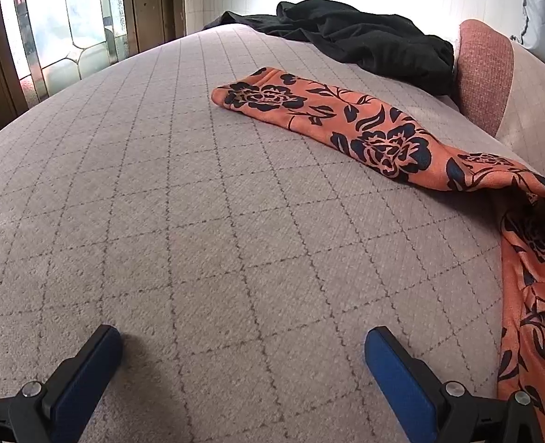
<question>Estimate the camera's range to the spot at pixel [200, 211]. Measure in mm.</question>
<answer>153</answer>
<question>The spot at pixel [68, 410] is how far from the camera, in mm?</question>
<answer>51</answer>
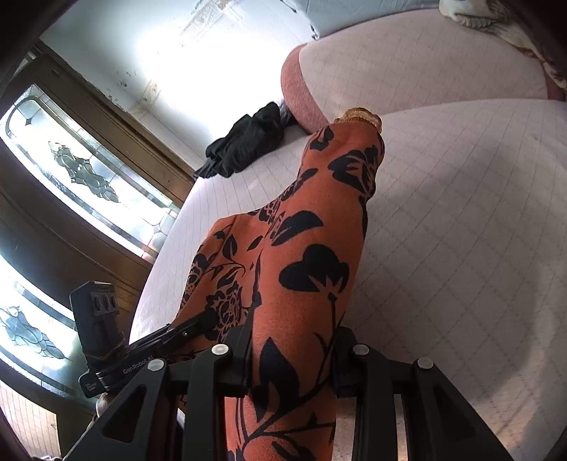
<question>Estimate the camera's range to the spot at pixel [258, 402]. Measure in mm.</question>
<answer>68</answer>
<question>The spot at pixel [327, 419] is how far from the camera, in mm?</question>
<answer>69</answer>
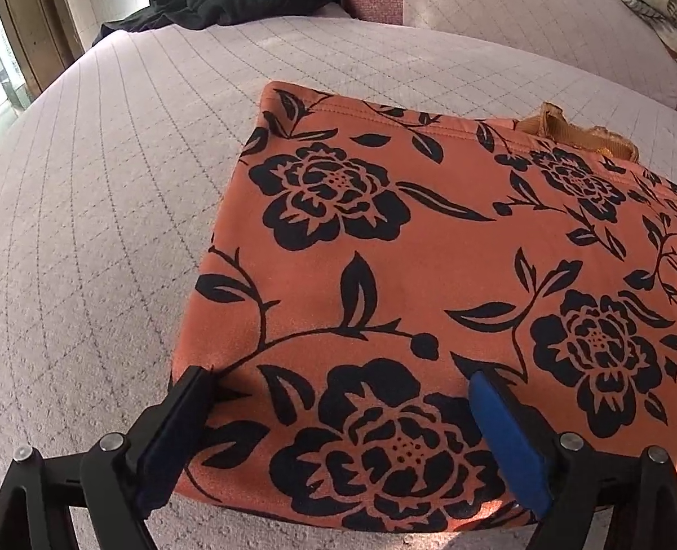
<question>Estimate the camera's range to the spot at pixel [329, 9]. Measure in mm.</question>
<answer>455</answer>
<question>The spot at pixel [461, 401] is how far from the camera, in mm?</question>
<answer>112</answer>
